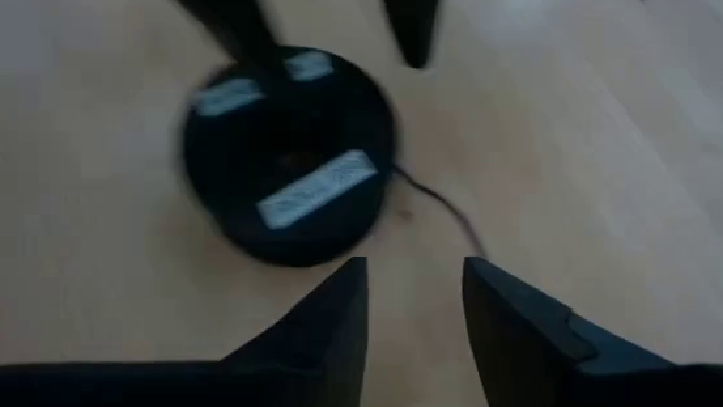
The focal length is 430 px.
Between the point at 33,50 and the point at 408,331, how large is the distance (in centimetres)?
19.0

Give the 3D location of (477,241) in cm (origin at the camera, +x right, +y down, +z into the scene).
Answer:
(4.5, 1.4, 16.2)

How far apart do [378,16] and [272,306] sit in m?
0.139

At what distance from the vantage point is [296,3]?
19.9cm

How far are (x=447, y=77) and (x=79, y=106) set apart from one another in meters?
0.153

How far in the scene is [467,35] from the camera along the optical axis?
0.651ft

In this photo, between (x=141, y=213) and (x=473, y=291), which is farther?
(x=141, y=213)

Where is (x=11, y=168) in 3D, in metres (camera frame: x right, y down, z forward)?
(-0.129, -0.013, 0.161)

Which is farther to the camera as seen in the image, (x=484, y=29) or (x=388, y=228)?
(x=484, y=29)

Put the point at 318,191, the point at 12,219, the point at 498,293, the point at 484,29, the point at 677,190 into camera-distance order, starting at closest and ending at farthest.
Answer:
the point at 498,293
the point at 318,191
the point at 12,219
the point at 677,190
the point at 484,29

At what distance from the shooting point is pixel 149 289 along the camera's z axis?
148 millimetres

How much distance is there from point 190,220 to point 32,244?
53 mm

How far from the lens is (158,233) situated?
0.156 m

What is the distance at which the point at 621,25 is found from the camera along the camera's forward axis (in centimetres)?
20.8

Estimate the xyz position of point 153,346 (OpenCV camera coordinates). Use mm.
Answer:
(-68, 47, 142)

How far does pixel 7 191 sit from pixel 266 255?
10.1 centimetres

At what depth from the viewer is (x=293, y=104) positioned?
0.452 ft

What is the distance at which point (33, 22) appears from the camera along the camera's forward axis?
0.185 m

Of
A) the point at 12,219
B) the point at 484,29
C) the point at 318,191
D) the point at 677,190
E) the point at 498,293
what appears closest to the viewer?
the point at 498,293

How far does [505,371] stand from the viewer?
79 mm

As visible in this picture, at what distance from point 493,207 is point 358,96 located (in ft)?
0.226

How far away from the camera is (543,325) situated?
68 mm

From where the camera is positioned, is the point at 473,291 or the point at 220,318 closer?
the point at 473,291
